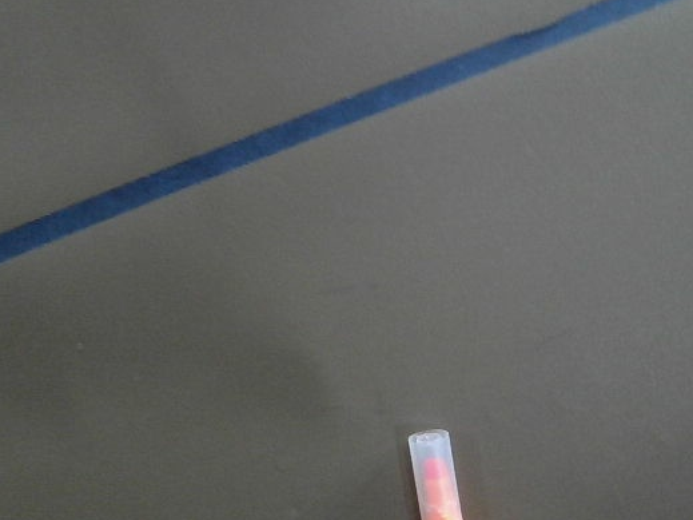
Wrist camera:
The spot at pixel <426, 219> is how far from the camera? Reply in plain English.
Close to 241 mm.
Could you estimate how far the spot at pixel <322, 456> is from the camera? Reply in plain English.
Around 243 mm.
How far into the scene is the spot at pixel <645, 67>, counting from the camera? Reply in plain English.
Its depth is about 242 mm.
Estimate depth: the spot at pixel <423, 114>. Reply in plain English.
About 240 mm.
Depth reading at the spot at pixel <482, 318>? Reply in plain English.
That's 243 mm.
In this picture, how far from the camera is the spot at pixel <203, 509>? Reply in plain English.
About 242 mm from the camera.
